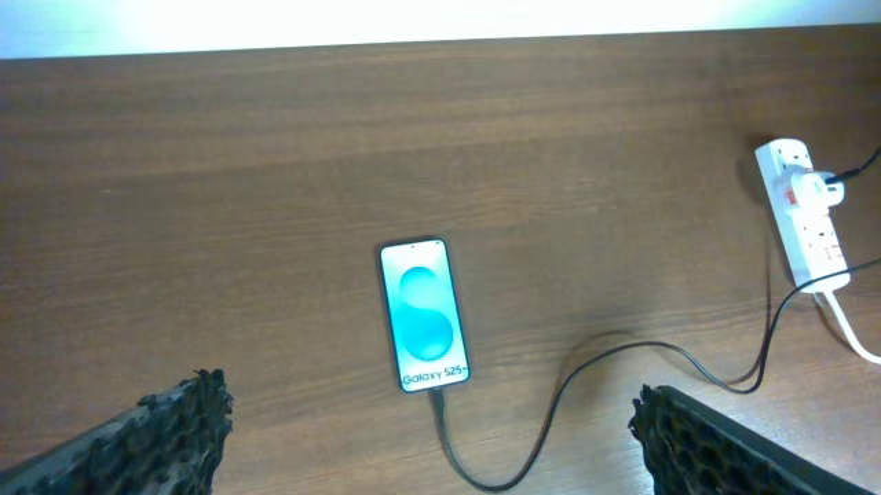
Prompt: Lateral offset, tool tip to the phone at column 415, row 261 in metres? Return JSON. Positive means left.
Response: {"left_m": 0.029}

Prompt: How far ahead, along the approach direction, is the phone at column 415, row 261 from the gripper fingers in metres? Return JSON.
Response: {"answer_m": 0.369}

